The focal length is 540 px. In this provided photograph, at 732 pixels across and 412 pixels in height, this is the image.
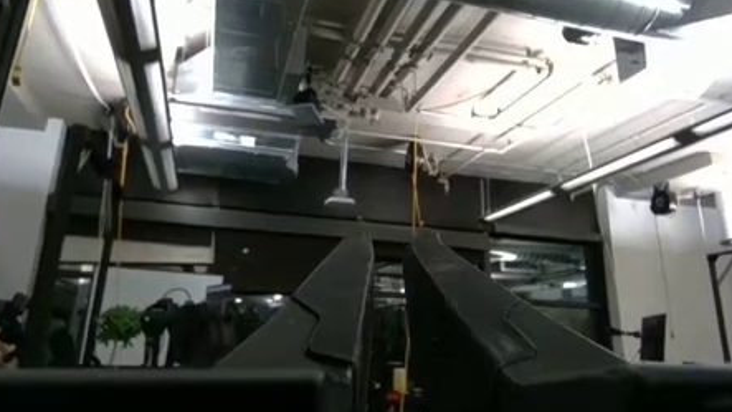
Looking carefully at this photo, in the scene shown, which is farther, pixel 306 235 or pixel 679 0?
pixel 306 235

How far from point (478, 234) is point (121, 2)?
3895 millimetres

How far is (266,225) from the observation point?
4897mm

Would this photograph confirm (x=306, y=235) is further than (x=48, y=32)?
Yes

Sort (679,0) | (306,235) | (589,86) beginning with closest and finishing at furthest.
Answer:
(679,0), (589,86), (306,235)

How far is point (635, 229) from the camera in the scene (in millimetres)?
5052

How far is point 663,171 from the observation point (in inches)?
181.01

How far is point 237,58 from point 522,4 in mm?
1681

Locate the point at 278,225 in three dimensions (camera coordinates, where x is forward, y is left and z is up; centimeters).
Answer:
(491.6, 80.6, -17.5)

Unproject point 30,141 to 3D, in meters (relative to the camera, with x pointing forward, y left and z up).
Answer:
(4.057, 2.631, 0.504)

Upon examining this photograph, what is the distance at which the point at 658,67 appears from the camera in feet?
10.12

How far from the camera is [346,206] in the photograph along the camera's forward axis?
5.12 meters

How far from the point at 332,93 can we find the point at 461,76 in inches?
37.09

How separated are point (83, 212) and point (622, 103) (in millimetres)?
4251

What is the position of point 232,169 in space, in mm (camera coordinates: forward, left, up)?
(4669, 1180, 324)

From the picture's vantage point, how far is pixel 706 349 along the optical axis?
15.362 feet

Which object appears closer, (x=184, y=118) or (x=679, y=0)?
(x=679, y=0)

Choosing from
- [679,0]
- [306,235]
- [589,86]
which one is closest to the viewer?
[679,0]

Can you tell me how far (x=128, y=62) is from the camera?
2.67 meters

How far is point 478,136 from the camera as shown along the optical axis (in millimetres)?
4488

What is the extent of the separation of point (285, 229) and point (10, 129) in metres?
2.35

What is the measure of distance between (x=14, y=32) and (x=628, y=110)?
399.5cm

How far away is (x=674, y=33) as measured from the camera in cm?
257.4
